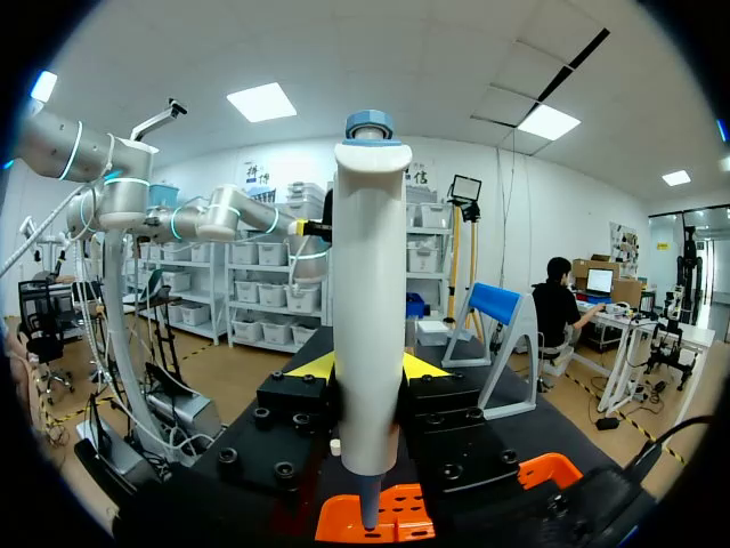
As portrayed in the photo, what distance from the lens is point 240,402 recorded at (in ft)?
4.573

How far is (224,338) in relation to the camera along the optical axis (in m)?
2.552

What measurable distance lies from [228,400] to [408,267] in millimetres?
1930

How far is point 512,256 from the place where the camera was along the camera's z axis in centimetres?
265.1

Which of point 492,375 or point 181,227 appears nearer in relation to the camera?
point 492,375

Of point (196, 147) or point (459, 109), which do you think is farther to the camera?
point (196, 147)

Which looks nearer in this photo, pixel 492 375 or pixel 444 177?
pixel 492 375

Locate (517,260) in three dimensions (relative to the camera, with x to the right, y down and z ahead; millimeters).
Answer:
(1871, -73, 2650)

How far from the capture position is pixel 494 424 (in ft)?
1.198

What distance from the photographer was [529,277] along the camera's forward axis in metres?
2.643

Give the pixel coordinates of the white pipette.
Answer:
(367, 320)

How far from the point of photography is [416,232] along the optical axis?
2178 mm

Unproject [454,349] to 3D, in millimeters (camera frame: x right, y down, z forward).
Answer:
(312, 306, 811)

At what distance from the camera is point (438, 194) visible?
105.49 inches

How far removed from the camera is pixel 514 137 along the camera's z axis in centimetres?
225.9

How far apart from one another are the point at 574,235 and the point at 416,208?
2.572 m

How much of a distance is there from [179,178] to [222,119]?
1.681 meters

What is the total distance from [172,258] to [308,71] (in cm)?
277.7
